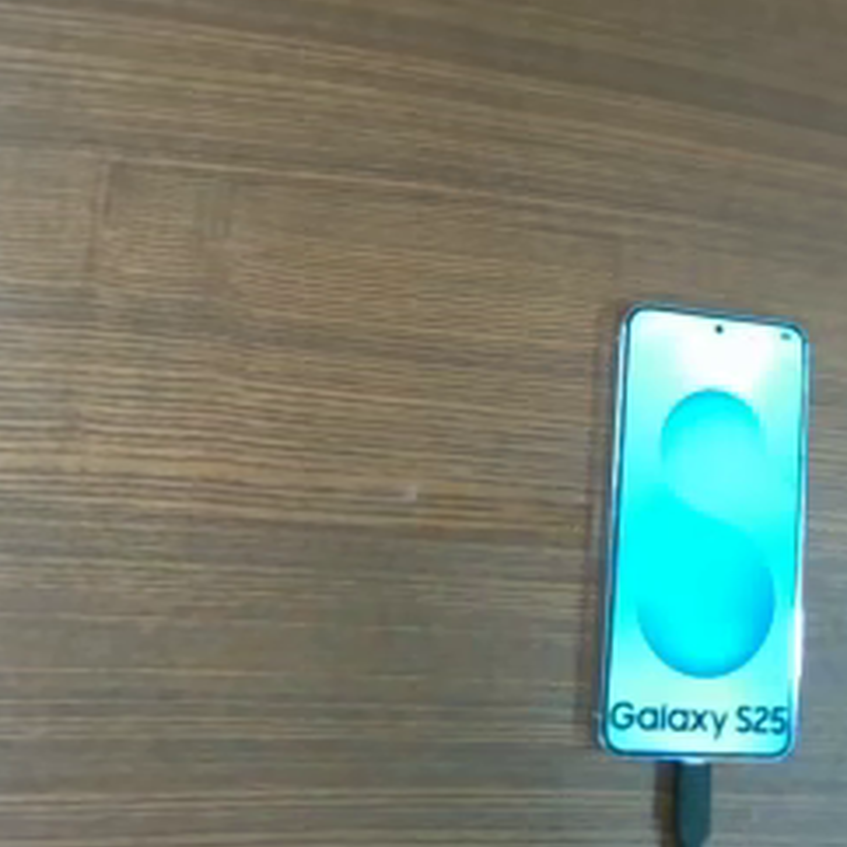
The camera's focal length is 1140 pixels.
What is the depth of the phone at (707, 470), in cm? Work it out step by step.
Actual size ≈ 14.6 cm
Edge pixels: (696, 758), (714, 314)
Apparent size = √((714 − 696)² + (758 − 314)²) = 444 px
Depth = focal length × actual size / apparent size = 1140 × 14.6 / 444 = 37.5 cm
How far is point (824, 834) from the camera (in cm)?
38.4
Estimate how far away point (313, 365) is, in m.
0.354
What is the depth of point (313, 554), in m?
0.347
